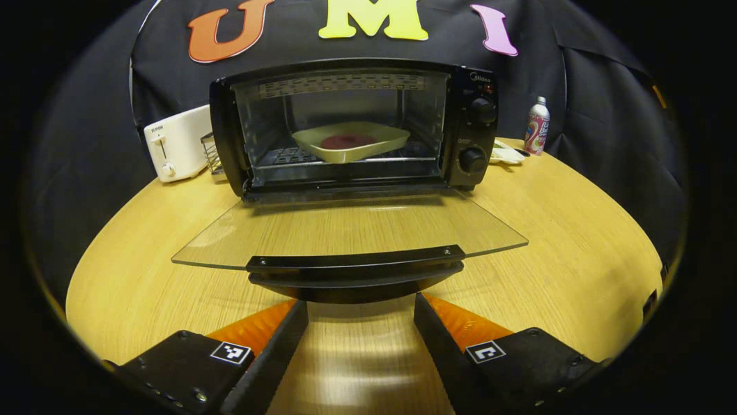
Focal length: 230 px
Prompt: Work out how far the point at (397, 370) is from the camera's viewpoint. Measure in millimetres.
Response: Around 106 millimetres

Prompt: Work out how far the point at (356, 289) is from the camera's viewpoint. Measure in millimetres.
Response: Around 111 millimetres

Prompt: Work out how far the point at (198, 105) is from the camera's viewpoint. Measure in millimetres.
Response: Around 450 millimetres

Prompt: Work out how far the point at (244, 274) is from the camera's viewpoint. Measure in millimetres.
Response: Around 171 millimetres

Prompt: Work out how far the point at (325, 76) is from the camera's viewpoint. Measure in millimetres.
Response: Around 197 millimetres

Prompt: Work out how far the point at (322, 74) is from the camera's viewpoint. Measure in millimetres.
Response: Around 181 millimetres

